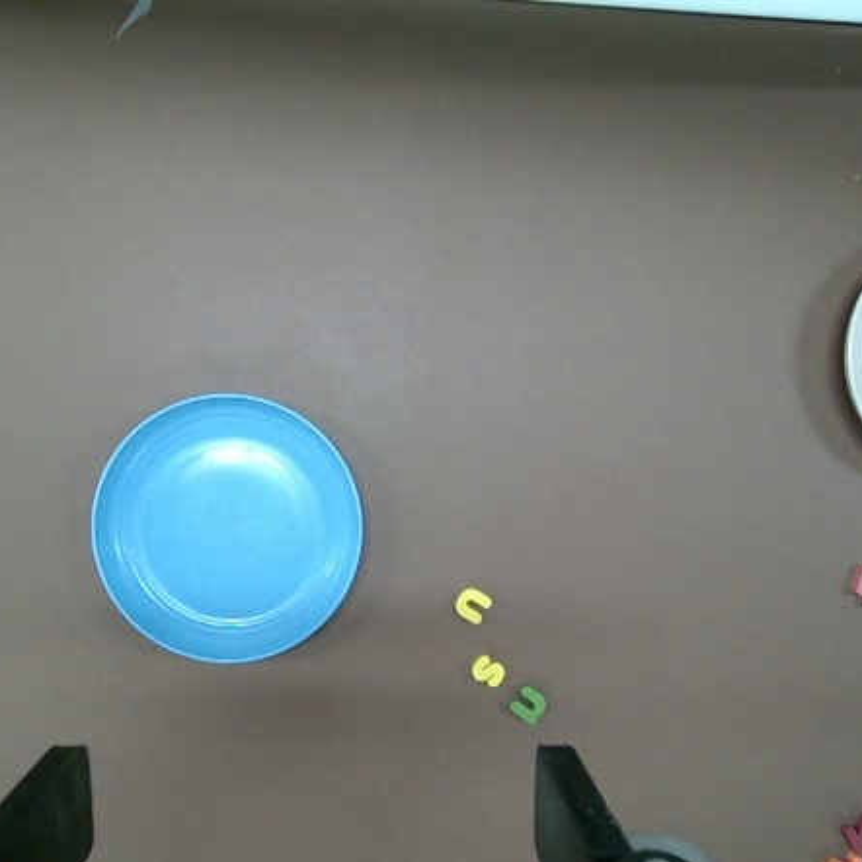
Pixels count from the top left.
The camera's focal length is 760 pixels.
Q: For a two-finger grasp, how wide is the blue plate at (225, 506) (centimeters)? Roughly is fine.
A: Approx. 20 centimeters
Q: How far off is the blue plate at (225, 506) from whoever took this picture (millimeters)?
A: Approx. 572 millimeters
